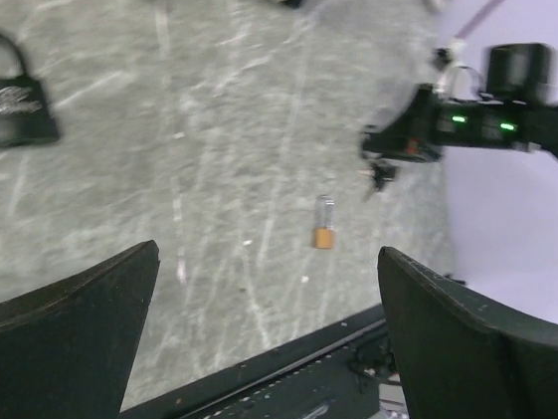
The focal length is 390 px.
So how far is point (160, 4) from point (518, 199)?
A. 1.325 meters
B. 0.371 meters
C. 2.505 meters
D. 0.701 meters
D. 0.701 meters
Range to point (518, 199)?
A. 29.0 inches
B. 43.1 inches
A. 29.0 inches
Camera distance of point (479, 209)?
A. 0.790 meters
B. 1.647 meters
A. 0.790 meters
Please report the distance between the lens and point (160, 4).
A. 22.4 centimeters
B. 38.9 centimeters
B. 38.9 centimeters
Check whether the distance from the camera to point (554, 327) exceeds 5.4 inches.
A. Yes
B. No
B. No
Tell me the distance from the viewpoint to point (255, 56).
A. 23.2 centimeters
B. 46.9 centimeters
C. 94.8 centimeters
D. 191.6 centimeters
B. 46.9 centimeters
